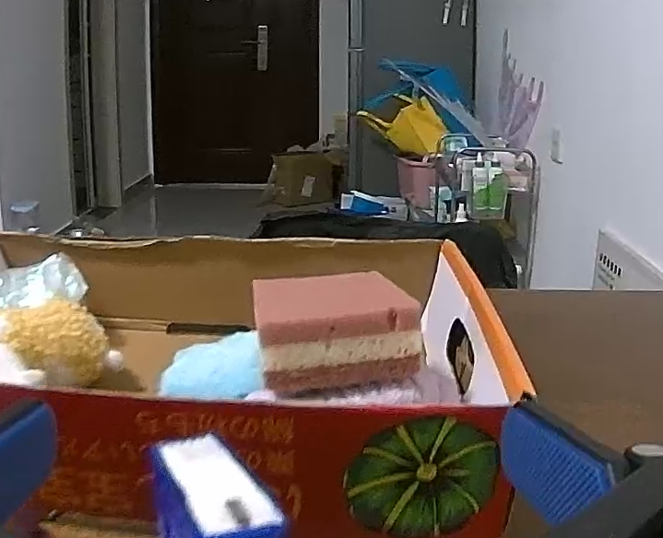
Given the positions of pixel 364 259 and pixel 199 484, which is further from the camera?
pixel 364 259

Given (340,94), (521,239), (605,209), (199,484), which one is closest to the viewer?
(199,484)

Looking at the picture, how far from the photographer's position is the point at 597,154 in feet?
4.905

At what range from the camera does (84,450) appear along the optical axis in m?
0.250

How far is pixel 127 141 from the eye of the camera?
4198 mm

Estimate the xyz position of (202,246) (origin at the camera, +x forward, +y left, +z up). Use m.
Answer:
(0.459, 0.087, 0.015)

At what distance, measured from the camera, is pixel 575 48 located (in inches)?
63.00

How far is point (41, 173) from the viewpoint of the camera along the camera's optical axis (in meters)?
3.038

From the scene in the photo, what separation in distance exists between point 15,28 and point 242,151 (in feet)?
7.519

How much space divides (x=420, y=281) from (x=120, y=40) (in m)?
3.912

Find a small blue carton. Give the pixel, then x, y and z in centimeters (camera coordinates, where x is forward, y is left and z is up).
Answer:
[219,516], at (17.2, 2.9, -6.5)

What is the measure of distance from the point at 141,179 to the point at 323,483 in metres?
4.733

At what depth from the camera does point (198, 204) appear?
4304 millimetres

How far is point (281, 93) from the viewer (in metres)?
4.680

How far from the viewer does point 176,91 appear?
4660 mm

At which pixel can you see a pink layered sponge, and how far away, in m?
(336, 332), 0.290 m

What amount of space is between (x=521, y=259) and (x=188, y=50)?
331.3 centimetres

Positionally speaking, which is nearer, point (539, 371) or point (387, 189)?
point (539, 371)

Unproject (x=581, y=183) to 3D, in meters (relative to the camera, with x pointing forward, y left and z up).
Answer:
(1.603, -0.616, 0.204)
